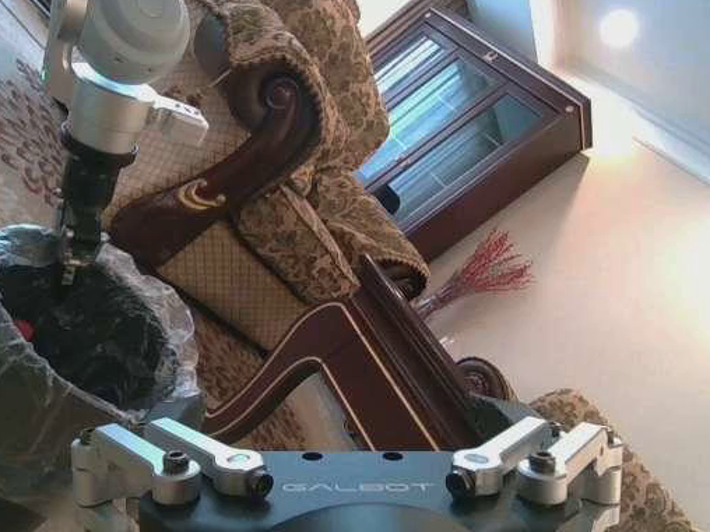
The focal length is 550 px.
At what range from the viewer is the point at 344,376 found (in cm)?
101.7

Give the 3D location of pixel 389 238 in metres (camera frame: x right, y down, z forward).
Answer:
(0.118, -0.099, 1.966)

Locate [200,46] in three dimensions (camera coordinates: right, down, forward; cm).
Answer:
(-35.8, -50.9, 125.1)

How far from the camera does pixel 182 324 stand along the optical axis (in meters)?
0.59

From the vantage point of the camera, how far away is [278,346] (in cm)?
110.4

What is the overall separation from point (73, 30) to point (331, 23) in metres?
1.60

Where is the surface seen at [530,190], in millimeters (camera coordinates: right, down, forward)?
(1108, -479, 3581)

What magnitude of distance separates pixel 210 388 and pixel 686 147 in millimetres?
3210

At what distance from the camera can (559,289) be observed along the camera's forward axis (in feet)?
10.48

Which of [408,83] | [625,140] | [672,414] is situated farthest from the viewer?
[408,83]

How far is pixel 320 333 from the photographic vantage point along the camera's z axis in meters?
1.08

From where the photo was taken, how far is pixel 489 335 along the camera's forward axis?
10.477 feet

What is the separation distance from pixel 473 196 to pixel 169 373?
2.99 metres

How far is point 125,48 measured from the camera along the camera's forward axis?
1.379 ft

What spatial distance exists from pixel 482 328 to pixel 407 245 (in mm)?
1422

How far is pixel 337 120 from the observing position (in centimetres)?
202.4

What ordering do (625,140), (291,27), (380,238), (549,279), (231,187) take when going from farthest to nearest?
1. (625,140)
2. (549,279)
3. (380,238)
4. (291,27)
5. (231,187)

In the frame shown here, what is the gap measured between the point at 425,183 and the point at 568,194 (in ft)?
2.86

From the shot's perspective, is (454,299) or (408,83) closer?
(454,299)

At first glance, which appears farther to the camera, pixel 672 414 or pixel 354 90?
pixel 672 414

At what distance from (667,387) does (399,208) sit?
68.40 inches

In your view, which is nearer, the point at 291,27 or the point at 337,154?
the point at 291,27

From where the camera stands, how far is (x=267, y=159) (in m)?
1.31
